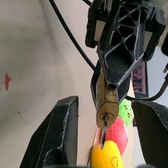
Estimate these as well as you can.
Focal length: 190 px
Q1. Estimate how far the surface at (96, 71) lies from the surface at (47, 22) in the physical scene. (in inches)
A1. It comes to 5.2 in.

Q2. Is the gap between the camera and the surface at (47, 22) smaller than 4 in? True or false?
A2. False.

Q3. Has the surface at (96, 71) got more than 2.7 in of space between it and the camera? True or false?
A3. True.

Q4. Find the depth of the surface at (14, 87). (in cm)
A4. About 17.1 cm from the camera.

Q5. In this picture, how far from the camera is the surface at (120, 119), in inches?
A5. It's 16.0 in away.

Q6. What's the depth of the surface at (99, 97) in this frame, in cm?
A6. Looks like 9.5 cm.

